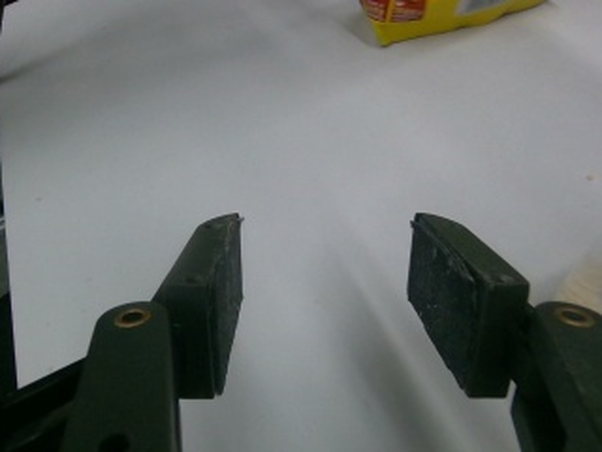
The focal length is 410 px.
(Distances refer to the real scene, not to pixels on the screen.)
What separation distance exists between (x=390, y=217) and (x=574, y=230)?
6.5 centimetres

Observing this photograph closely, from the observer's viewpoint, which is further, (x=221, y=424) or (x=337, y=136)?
(x=337, y=136)

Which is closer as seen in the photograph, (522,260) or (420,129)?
(522,260)

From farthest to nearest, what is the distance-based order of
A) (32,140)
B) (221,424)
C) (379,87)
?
(32,140), (379,87), (221,424)

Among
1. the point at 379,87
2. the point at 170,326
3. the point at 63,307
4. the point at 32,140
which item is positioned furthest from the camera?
the point at 32,140

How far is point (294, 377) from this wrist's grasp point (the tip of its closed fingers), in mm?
52

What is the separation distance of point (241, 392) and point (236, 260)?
0.207 feet

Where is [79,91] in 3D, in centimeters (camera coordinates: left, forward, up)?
(14.2, 25.9, 8.6)

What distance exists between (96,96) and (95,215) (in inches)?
3.80

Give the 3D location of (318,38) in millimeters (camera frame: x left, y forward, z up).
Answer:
(-10, 241, 111)

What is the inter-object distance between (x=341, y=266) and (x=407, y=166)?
0.055 metres

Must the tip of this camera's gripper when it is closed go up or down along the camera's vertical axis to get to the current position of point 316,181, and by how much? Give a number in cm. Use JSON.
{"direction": "up", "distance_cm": 2.6}

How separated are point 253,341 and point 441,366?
0.211 feet

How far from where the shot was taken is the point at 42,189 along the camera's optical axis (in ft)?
0.710

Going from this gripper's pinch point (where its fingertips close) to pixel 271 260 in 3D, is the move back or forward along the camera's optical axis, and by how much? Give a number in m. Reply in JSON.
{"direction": "forward", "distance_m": 0.052}

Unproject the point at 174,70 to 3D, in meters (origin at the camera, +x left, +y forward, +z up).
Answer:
(0.079, 0.252, 0.096)

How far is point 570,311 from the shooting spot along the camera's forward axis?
0.222 ft

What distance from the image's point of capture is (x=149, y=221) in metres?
0.190

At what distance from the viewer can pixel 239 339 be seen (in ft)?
0.490

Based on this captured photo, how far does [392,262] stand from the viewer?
15.4 centimetres

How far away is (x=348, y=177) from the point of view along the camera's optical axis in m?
0.181

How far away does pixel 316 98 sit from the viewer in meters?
0.213

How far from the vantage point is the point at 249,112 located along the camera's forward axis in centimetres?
21.8

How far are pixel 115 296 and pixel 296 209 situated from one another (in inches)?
3.33

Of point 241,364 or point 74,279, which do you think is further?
point 74,279

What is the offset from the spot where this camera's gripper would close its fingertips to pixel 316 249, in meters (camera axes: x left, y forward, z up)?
(0.001, 0.051, -0.003)

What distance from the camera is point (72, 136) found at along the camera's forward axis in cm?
23.6
